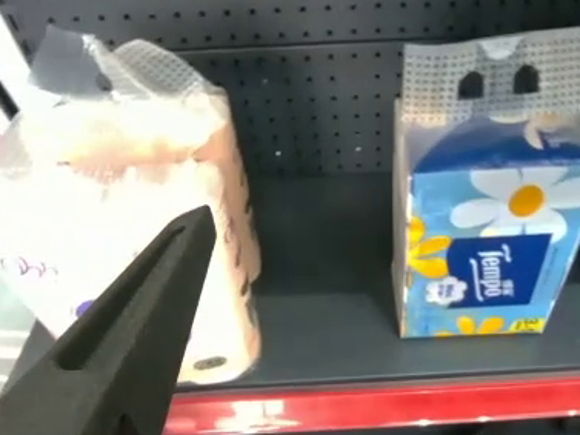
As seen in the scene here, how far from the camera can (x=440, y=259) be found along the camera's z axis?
376 millimetres

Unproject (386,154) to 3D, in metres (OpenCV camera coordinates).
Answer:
(0.118, -0.076, 0.610)

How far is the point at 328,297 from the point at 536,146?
25.4cm

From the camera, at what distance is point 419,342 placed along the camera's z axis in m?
0.456

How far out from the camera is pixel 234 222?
16.35 inches

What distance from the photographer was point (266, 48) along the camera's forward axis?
1.757ft

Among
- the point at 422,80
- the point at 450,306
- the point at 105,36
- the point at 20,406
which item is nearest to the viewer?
the point at 20,406

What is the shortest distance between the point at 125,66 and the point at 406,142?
0.727 ft

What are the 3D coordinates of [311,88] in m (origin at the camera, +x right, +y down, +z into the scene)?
(0.026, -0.138, 0.560)

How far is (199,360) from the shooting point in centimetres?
42.7

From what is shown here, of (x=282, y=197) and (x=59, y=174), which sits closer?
(x=59, y=174)

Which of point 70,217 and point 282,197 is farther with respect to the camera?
point 282,197

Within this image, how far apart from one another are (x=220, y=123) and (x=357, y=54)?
19.5 cm

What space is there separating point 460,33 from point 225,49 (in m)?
0.239

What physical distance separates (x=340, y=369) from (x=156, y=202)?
220 mm

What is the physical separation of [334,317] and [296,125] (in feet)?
0.750

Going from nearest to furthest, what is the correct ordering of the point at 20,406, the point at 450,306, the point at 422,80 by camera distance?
the point at 20,406 < the point at 422,80 < the point at 450,306

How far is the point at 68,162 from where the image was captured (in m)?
0.393

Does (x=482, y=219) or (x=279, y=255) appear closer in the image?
(x=482, y=219)

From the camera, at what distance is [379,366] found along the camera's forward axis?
44.6 centimetres

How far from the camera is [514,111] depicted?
1.109 feet

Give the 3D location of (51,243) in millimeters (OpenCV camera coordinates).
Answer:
(-151, 18, 355)

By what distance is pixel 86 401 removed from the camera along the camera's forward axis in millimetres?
76
